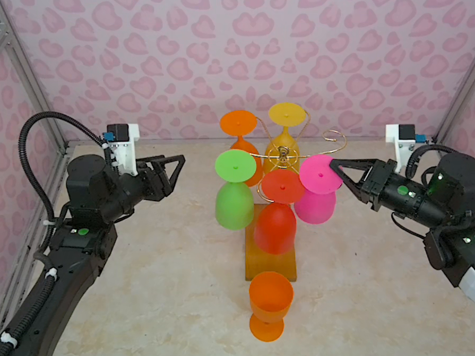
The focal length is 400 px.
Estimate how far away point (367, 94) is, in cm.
114.8
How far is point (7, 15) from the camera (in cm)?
93.8
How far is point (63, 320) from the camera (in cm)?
50.0
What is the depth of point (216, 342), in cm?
85.0
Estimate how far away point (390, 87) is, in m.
1.12
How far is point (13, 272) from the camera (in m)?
1.00
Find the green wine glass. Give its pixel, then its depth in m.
(233, 197), 0.771 m
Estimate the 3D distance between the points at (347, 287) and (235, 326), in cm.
27.7
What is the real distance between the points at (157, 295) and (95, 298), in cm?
14.3
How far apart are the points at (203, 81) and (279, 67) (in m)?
0.21
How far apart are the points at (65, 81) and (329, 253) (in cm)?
83.9
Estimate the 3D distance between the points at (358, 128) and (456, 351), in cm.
66.1
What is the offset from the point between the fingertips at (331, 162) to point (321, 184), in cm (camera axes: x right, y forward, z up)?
-2.2, -1.7, -3.8
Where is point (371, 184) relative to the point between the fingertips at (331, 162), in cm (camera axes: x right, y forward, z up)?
4.1, -8.0, -3.6
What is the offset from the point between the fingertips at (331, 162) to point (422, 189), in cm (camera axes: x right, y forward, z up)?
12.0, -8.0, -4.4
